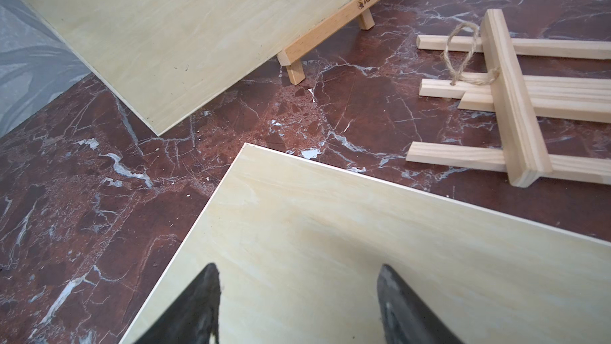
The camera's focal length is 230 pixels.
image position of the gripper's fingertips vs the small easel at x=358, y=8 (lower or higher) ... lower
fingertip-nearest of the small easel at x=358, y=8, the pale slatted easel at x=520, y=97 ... the pale slatted easel
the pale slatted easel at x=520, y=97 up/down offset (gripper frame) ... up: 0.035 m
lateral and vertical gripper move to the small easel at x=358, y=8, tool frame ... right: 0.083 m / up: 0.106 m
